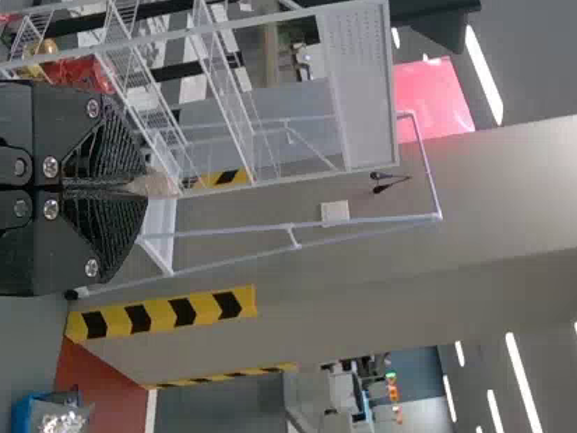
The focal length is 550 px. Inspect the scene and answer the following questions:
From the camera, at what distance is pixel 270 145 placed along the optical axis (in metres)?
2.602

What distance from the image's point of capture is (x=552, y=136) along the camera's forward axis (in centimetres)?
234.3

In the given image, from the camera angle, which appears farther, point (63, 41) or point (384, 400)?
point (384, 400)

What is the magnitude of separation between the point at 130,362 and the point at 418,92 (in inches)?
75.09

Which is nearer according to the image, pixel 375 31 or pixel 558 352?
pixel 375 31

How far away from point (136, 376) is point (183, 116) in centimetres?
133.1

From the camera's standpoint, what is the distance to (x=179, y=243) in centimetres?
246.6

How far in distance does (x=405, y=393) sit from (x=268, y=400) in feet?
19.885

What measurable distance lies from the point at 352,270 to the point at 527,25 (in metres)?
2.820

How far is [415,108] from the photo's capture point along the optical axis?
2.694 metres

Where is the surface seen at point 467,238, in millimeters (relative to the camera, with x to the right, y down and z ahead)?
(715, 87, 2164)

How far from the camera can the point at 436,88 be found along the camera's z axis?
2728 mm

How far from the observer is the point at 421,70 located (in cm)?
281.1

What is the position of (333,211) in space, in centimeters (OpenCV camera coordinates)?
(19.4, -2.2, 236.3)

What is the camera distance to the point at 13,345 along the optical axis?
202.0 cm

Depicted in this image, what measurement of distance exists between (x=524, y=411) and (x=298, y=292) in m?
5.202

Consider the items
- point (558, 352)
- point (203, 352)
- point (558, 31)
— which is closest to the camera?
point (203, 352)

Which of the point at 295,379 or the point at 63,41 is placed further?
the point at 295,379

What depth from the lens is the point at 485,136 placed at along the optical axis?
2428 millimetres

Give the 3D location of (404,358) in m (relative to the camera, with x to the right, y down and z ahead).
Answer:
(2.393, 2.921, 11.350)

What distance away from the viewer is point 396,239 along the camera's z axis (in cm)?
223.2

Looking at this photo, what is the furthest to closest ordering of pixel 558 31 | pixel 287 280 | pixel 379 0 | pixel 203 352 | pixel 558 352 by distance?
pixel 558 352 > pixel 558 31 > pixel 203 352 > pixel 287 280 > pixel 379 0

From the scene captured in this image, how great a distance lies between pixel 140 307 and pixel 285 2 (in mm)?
1425
